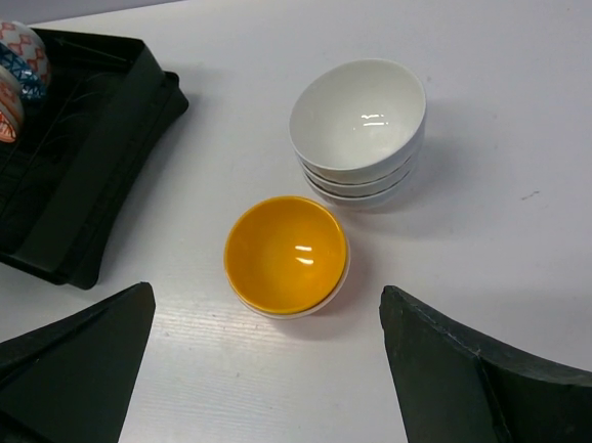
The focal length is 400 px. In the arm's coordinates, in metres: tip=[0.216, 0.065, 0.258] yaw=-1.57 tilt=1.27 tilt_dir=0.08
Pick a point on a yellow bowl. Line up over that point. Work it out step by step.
Yellow bowl: pixel (286, 254)
Going straight down, the gripper lands at: (341, 361)
Error right in the image ~ -0.046 m
Error up in the image ~ 0.101 m
Image right, in the arm's axes = (cos(yaw), sin(yaw)) = (cos(-1.57), sin(-1.57)) = (0.001, -1.000)
Image up, in the arm's axes = (-sin(yaw), cos(yaw)) = (1.000, 0.001)
Move = error right * image right + error up * image up = -0.046 * (0.001, -1.000) + 0.101 * (1.000, 0.001) = (0.101, 0.046) m
Goal = tip + move = (0.216, 0.065) + (0.101, 0.046) = (0.317, 0.111) m
Distance to move = sqrt(0.101**2 + 0.046**2) = 0.111 m
Lined up already (within 0.02 m)? 0.111 >= 0.02, so no
